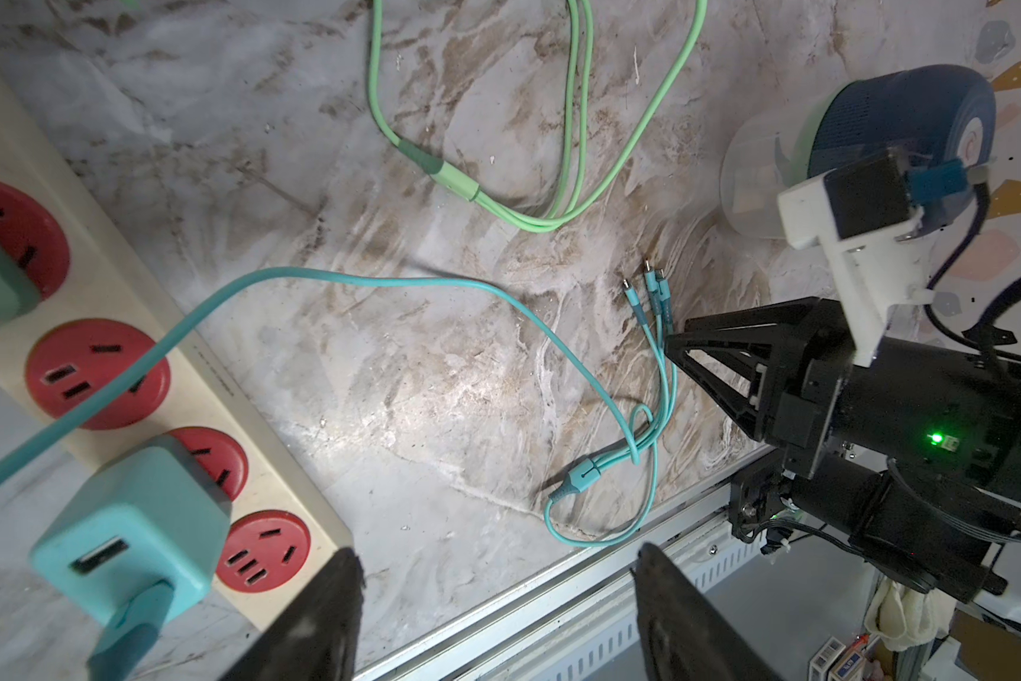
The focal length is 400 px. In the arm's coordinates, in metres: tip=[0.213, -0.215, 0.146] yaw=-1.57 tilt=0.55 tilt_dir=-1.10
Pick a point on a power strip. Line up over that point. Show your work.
Power strip: at (105, 292)
Spot straight below the gripper: (378, 388)
Gap right in the image ≈ -0.091 m
Gap up in the image ≈ 0.055 m
Image right, in the arm's axes = (cos(yaw), sin(yaw)) = (cos(-1.57), sin(-1.57)) = (0.001, -1.000)
Image up, in the arm's axes = (-sin(yaw), cos(yaw)) = (1.000, 0.001)
Move = gap right · image right + gap up · image up = -0.091 · (0.001, -1.000) + 0.055 · (1.000, 0.001) = (0.055, 0.091) m
Goal = tip + move = (0.213, -0.215) + (0.055, 0.091) = (0.268, -0.124) m
Distance to move = √(0.055² + 0.091²) = 0.106 m
Already lined up (within 0.02 m)? 0.106 ≥ 0.02, so no
